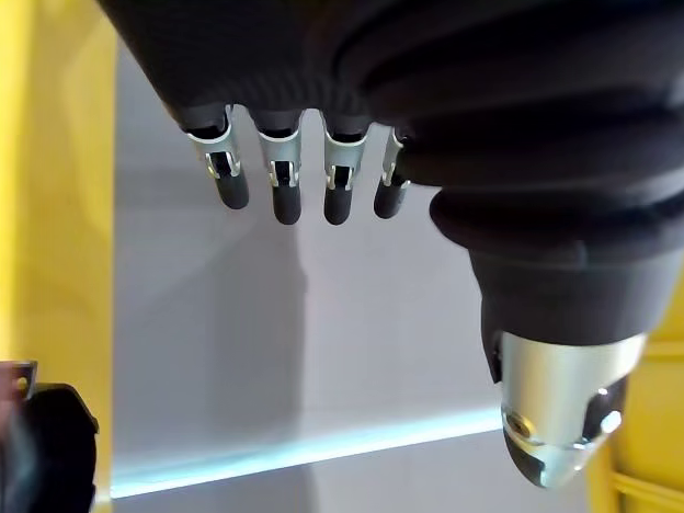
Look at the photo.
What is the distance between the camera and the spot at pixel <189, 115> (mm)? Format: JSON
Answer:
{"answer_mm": 104}
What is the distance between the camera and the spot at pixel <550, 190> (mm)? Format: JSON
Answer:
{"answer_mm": 77}
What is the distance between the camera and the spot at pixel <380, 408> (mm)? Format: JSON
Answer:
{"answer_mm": 571}
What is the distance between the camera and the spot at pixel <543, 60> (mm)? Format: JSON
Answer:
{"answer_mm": 58}
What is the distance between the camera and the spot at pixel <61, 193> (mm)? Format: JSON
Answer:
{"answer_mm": 261}
